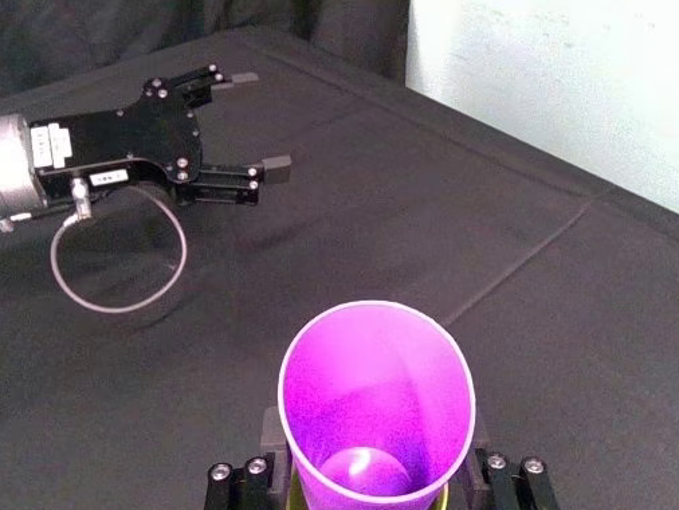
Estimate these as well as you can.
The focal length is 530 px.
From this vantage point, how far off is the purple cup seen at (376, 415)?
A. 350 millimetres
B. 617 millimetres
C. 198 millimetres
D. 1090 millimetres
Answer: C
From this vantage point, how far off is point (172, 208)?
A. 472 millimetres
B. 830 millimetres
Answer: A
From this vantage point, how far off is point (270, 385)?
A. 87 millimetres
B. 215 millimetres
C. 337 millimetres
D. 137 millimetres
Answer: C
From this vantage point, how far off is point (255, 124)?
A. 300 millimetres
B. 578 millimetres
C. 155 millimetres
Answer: B
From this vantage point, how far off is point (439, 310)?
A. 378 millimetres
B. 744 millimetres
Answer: A
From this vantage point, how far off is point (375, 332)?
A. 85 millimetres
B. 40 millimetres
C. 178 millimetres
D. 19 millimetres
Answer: C
